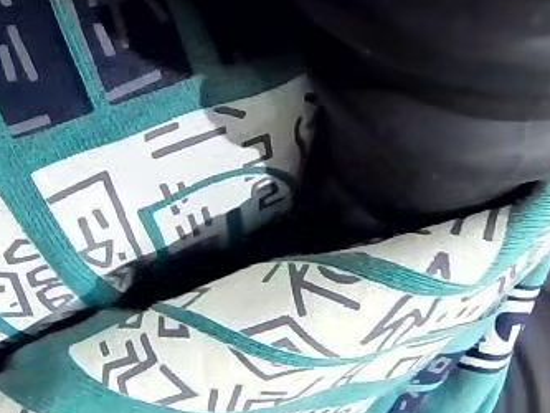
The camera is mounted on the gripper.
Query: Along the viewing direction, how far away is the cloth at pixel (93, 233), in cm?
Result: about 6.5 centimetres
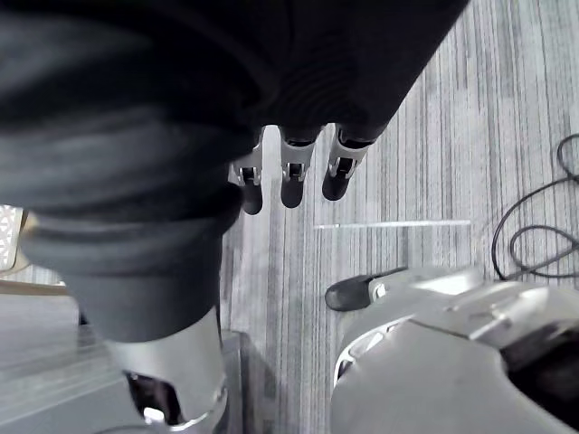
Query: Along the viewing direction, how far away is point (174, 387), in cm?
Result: about 6.8 centimetres
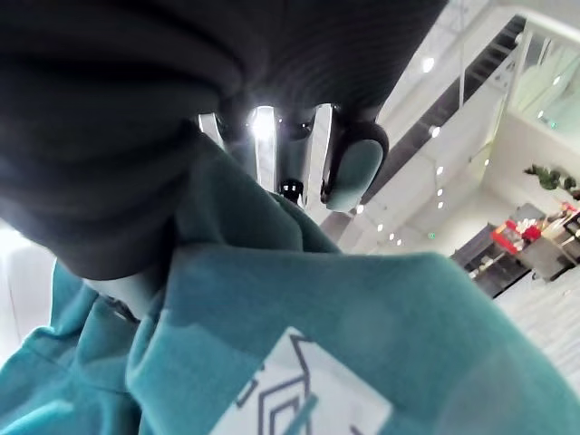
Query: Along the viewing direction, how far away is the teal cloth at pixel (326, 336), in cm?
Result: about 6.1 centimetres
